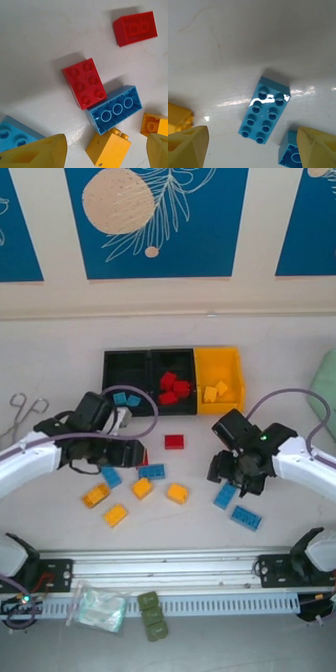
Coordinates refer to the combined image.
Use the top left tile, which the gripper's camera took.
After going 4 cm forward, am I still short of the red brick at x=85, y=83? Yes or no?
yes

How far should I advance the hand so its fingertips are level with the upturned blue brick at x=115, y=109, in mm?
73 mm

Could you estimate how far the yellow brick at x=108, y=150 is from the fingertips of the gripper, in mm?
70 mm

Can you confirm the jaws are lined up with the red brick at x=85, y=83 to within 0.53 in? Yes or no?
no

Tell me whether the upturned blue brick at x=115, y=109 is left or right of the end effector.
right

